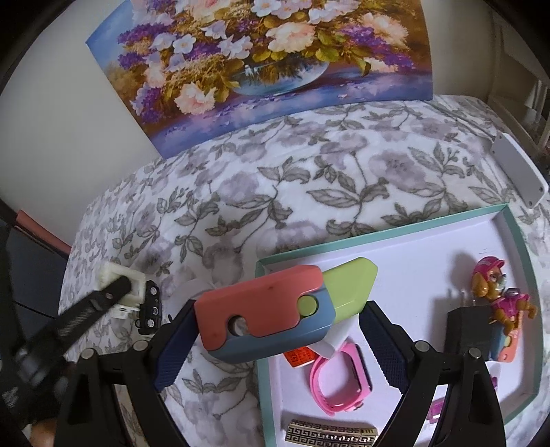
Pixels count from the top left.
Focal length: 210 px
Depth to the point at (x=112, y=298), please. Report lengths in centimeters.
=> Somewhere near 13.7 cm.
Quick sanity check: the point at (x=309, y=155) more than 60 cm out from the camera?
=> no
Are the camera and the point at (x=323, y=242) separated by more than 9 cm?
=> yes
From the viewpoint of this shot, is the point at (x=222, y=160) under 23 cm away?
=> no
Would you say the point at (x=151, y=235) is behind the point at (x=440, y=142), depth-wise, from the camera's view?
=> yes
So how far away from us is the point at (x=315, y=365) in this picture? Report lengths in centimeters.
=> 15.1 cm from the camera.
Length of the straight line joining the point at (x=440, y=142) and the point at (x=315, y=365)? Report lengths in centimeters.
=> They're about 31.7 cm apart.
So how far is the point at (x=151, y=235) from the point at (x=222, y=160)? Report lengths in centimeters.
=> Somewhere around 17.5 cm.
